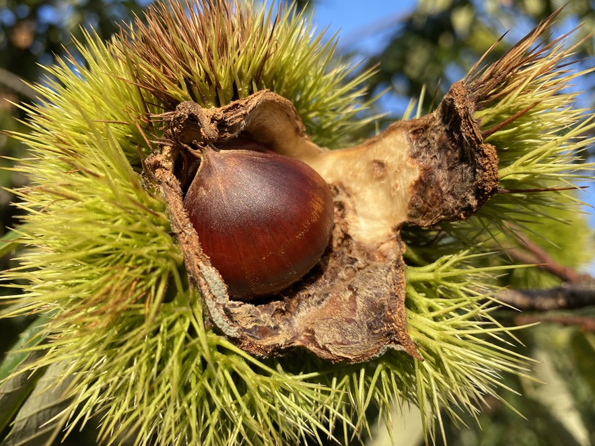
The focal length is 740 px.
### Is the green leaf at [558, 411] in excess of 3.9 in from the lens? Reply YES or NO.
YES

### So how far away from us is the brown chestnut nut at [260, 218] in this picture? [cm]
12.9 cm

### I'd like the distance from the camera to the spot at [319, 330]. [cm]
13.3 cm

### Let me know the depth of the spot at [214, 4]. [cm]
13.5 cm

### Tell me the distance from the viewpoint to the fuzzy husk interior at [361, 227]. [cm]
14.7 cm

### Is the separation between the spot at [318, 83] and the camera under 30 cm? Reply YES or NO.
YES

